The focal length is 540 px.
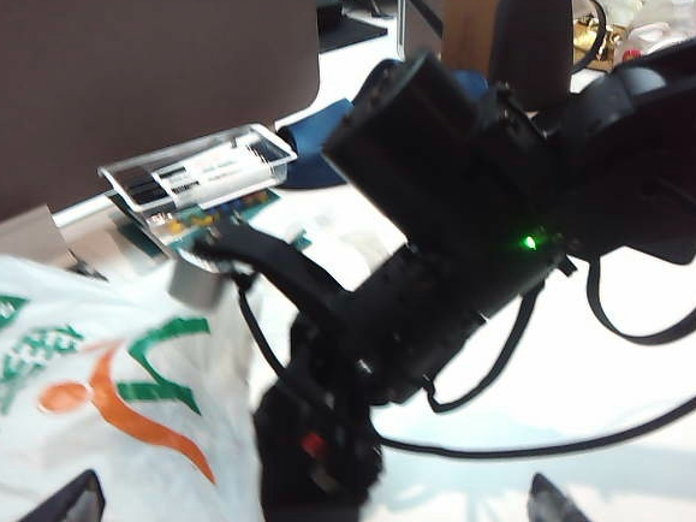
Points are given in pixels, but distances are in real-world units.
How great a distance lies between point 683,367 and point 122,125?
0.59 meters

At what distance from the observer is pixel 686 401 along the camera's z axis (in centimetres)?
39.5

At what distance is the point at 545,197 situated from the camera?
0.694 feet

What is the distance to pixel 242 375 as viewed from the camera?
259 millimetres

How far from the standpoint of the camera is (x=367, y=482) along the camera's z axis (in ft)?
0.67

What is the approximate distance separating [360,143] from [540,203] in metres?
0.07

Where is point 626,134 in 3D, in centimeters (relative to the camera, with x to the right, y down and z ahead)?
(9.7, -4.4, 18.9)

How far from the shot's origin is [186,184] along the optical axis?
0.55m

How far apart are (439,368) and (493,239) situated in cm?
7.0

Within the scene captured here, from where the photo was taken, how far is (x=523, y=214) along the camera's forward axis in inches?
8.58

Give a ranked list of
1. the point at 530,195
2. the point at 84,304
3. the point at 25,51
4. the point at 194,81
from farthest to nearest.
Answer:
1. the point at 194,81
2. the point at 25,51
3. the point at 84,304
4. the point at 530,195

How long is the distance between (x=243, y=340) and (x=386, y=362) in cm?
7.7

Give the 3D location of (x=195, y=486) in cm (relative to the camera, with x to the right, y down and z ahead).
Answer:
(-5.9, 8.7, 21.2)

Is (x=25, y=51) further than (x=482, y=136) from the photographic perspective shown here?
Yes

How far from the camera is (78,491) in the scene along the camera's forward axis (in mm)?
88

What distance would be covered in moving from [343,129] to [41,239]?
1.509 feet

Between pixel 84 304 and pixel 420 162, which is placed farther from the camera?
pixel 84 304

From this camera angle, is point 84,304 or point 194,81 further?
point 194,81

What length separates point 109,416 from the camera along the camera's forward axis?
22.0 cm

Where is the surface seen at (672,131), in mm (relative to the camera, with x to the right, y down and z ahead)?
(109, -44, 183)

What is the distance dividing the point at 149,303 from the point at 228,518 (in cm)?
16.5

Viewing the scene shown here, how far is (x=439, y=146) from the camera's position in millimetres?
207

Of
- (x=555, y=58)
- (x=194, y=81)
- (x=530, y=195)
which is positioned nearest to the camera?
(x=530, y=195)
